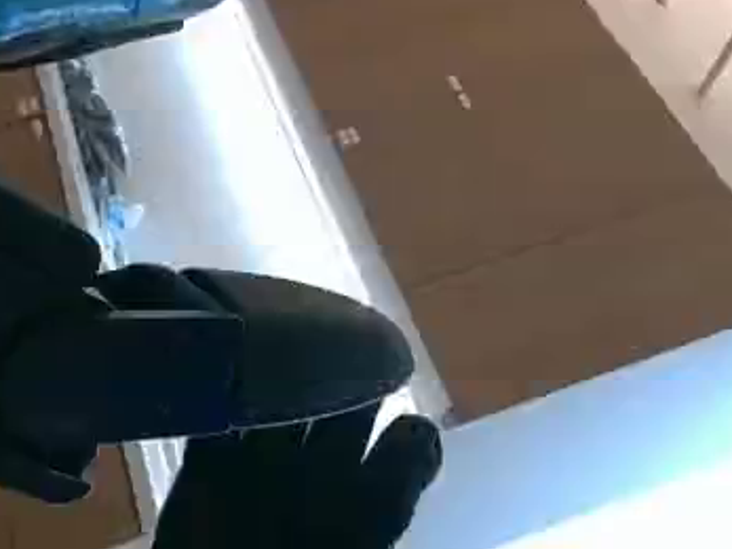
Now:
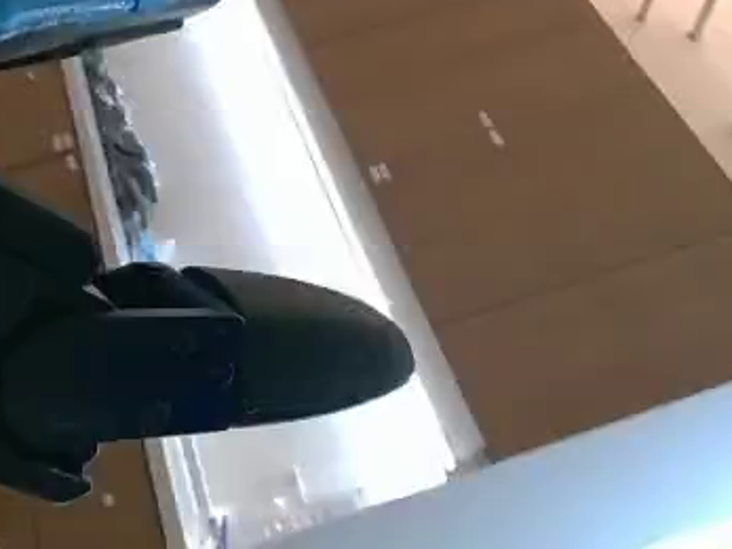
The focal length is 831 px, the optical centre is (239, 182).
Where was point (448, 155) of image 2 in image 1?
[417, 118]
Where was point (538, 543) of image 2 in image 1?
[502, 503]
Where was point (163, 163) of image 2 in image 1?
[131, 128]
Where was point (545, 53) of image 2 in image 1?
[514, 16]
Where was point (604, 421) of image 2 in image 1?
[568, 381]
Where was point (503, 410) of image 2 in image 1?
[469, 371]
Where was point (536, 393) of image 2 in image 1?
[502, 354]
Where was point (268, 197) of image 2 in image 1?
[238, 161]
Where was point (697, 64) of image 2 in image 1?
[664, 28]
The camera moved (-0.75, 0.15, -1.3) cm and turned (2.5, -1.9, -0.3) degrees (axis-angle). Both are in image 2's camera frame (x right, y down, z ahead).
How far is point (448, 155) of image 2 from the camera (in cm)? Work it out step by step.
In image 1: (417, 118)
Lens distortion: small
With the camera's turn undone = (417, 118) rotated by (-2.5, 1.9, 0.3) degrees = (446, 155)
Shift in x = 446 - 448 = -2 px, too small to triangulate
Depth by eye ≈ 201.4 cm
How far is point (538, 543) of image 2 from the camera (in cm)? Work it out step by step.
In image 1: (502, 503)
Lens distortion: small
With the camera's turn undone = (502, 503) rotated by (-2.5, 1.9, 0.3) degrees = (536, 551)
Shift in y = 551 - 543 = 8 px, too small to triangulate
Depth by eye ≈ 93.7 cm
